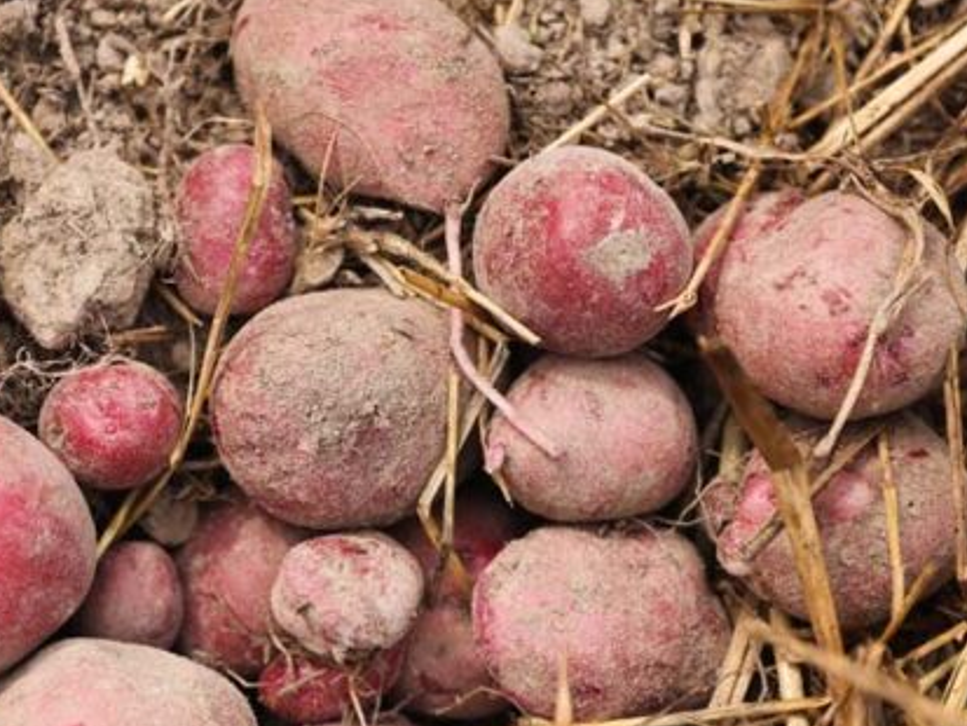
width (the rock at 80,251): 3.3 cm
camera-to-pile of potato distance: 47.2 cm
